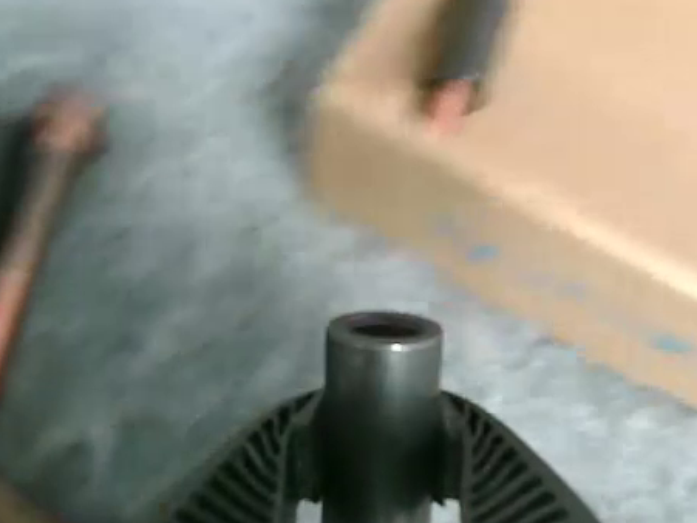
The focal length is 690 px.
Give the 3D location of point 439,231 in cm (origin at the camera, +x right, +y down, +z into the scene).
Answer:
(2.1, -0.7, 15.7)

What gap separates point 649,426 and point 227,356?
10.5 centimetres

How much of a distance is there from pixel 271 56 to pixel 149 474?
113mm

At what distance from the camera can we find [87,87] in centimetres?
18.9

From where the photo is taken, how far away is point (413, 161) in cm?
13.8

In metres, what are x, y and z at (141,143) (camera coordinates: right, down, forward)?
(-0.052, -0.030, 0.185)

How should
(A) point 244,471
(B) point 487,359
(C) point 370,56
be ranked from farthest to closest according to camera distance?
1. (B) point 487,359
2. (C) point 370,56
3. (A) point 244,471

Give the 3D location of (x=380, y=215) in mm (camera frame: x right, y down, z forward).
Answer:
(8, -11, 165)

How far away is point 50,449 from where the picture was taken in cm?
15.7

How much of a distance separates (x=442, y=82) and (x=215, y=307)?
0.08 meters

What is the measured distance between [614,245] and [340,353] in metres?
0.06

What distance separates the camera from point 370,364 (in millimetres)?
110

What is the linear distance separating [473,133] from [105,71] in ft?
0.32

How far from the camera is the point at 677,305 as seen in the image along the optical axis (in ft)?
0.44

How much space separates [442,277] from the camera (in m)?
0.18

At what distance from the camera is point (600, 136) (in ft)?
0.64

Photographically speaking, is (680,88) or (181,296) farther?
(680,88)

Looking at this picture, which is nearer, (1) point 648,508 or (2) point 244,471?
(2) point 244,471

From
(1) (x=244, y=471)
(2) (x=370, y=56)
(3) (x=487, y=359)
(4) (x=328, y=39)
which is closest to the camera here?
(1) (x=244, y=471)

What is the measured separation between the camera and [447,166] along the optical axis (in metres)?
0.13

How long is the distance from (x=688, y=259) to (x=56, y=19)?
0.596 ft

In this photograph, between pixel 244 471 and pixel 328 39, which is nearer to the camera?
pixel 244 471

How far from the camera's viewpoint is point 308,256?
0.581 ft
